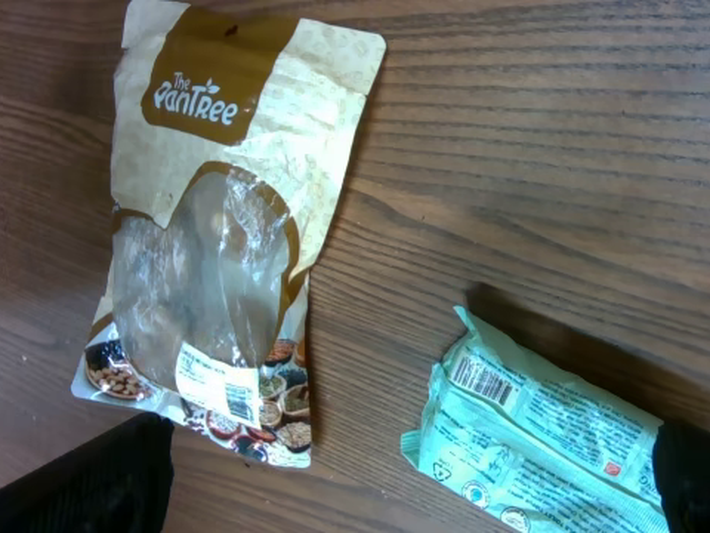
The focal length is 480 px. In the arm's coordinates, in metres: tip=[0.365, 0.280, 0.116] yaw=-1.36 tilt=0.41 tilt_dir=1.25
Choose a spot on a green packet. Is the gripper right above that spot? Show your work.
Green packet: pixel (533, 443)
Where the gripper would land: (526, 287)
Gap right in the image ≈ 0.009 m
Gap up in the image ≈ -0.060 m
Image right, in the arm's axes = (cos(yaw), sin(yaw)) = (cos(-1.36), sin(-1.36)) = (0.209, -0.978)
Image up, in the arm's axes = (-sin(yaw), cos(yaw)) = (0.978, 0.209)
Move = gap right × image right + gap up × image up = 0.009 × (0.209, -0.978) + (-0.060) × (0.978, 0.209) = (-0.057, -0.021) m
New position = tip + move = (0.365, 0.280) + (-0.057, -0.021) = (0.308, 0.259) m
Length of the move = √((-0.057)² + (-0.021)²) = 0.061 m
Lined up (within 0.02 m)? 0.061 ≥ 0.02, so no
